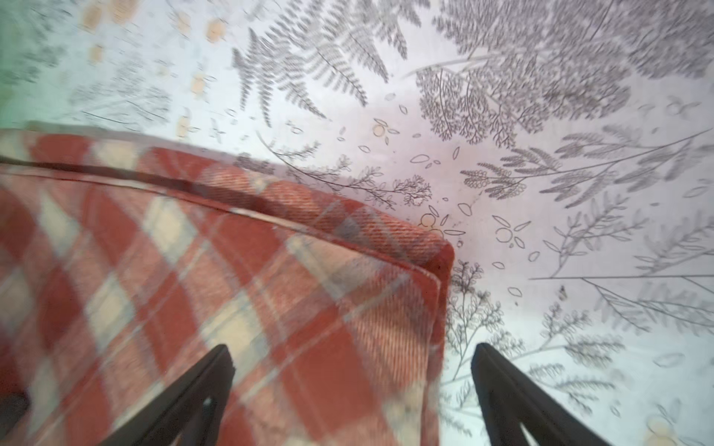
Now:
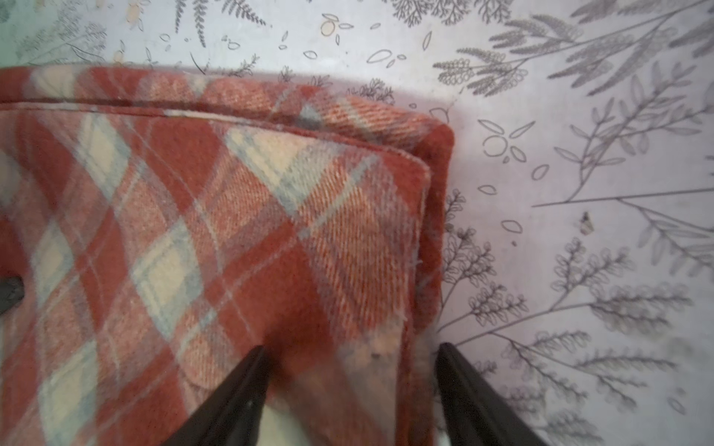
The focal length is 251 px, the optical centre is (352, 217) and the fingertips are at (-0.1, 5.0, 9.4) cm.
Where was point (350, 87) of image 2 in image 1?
[397, 178]
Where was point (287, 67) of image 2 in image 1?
[344, 156]
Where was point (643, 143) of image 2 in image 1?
[598, 243]
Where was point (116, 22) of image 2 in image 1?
[181, 91]
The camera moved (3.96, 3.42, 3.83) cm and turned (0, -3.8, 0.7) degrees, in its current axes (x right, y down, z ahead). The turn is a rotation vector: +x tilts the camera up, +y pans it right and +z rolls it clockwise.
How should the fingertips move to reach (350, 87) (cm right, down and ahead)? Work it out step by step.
Same point in image 1: (397, 178)
Lens distortion: small
With the camera's turn undone = (397, 178) rotated by (0, 3.8, -0.7) degrees = (414, 177)
Shift in y = 177 - 87 = 90 px
Pixels from centre = 177 - 217 = -40 px
Depth = (focal length × move down - pixels from centre × move ahead) / shift = (251 × 3.42 - (-40) × 3.83) / 90 = (858.42 - (-153.2)) / 90 = 1011.62 / 90 = 11.2 cm
Right of the camera ≈ -0.1 cm
Down from the camera ≈ -5.4 cm
From the fingertips = (right, down, depth) - fingertips = (-0.1, -5.4, 11.2) - (-0.1, 5.0, 9.4) = (0.0, -10.4, 1.8) cm
If I closed now, would that point be between the fingertips? no
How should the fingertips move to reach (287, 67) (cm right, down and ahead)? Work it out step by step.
Same point in image 1: (344, 156)
Lens distortion: small
With the camera's turn undone = (344, 156) rotated by (0, 3.8, -0.7) degrees = (360, 156)
Shift in y = 156 - 67 = 89 px
Pixels from centre = 156 - 217 = -61 px
Depth = (focal length × move down - pixels from centre × move ahead) / shift = (251 × 3.42 - (-61) × 3.83) / 89 = (858.42 - (-233.63)) / 89 = 1092.05 / 89 = 12.3 cm
Right of the camera ≈ -3.2 cm
Down from the camera ≈ -6.9 cm
From the fingertips = (right, down, depth) - fingertips = (-3.2, -6.9, 12.3) - (-0.1, 5.0, 9.4) = (-3.1, -11.9, 2.9) cm
If I closed now, would that point be between the fingertips? no
